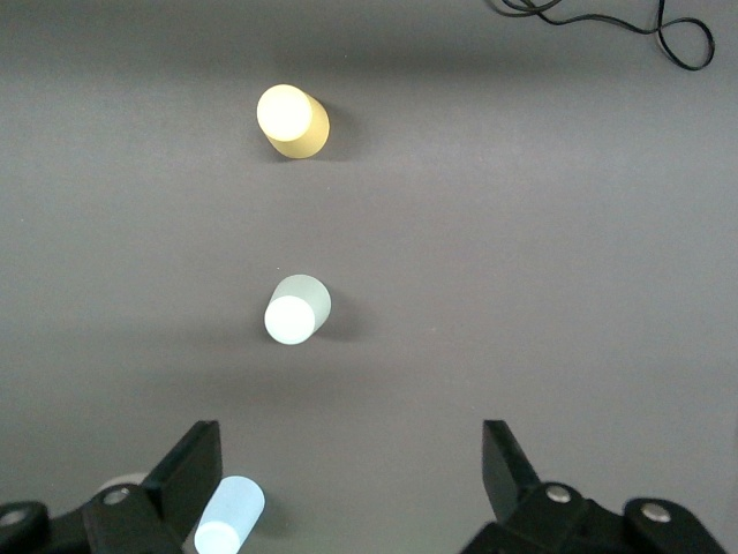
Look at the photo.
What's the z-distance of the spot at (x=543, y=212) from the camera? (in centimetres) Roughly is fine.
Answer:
Around 56 cm.
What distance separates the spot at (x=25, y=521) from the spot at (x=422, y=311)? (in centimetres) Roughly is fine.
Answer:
Around 50 cm.
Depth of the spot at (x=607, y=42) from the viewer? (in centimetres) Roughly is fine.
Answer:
Around 52 cm.
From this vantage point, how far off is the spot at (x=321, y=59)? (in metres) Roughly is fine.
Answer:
Around 0.53 m.
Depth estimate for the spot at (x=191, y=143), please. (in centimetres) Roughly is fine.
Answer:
Around 55 cm.
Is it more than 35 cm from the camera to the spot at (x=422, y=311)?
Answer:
Yes.
